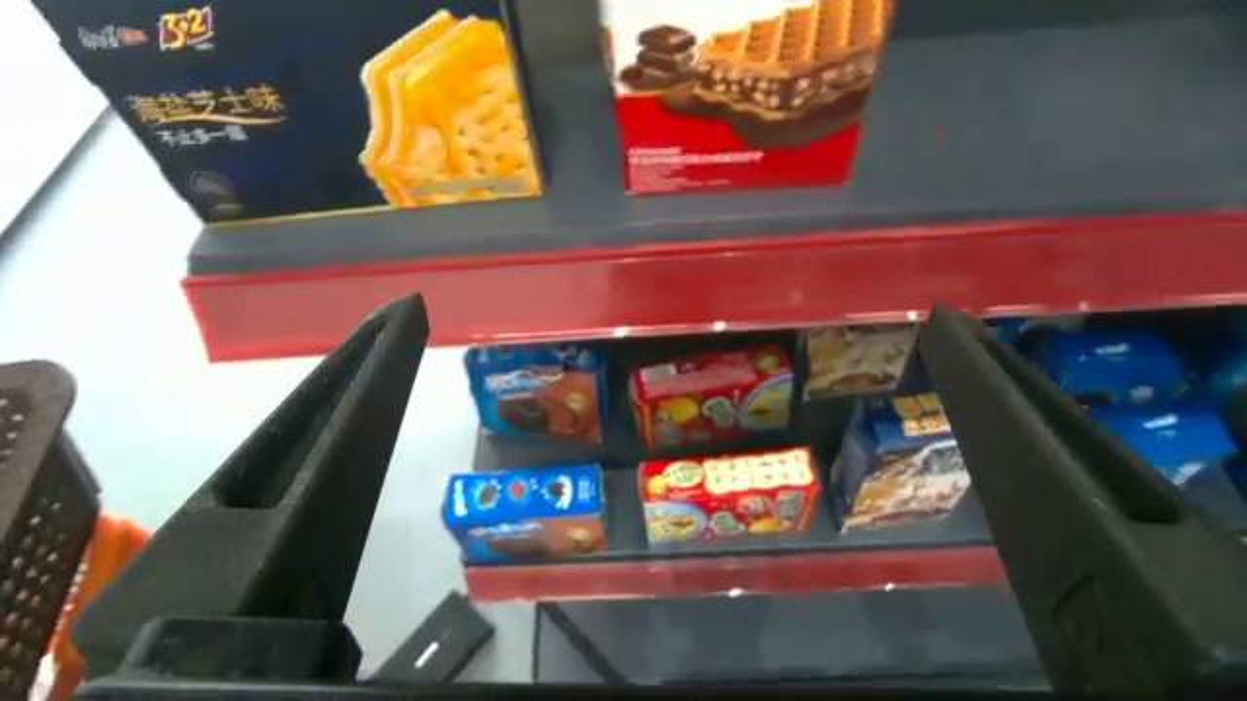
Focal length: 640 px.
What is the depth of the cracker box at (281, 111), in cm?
25.1
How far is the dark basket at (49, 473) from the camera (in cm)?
32.5
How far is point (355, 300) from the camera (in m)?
0.285
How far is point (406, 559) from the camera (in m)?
1.122
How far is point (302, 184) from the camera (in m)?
0.277
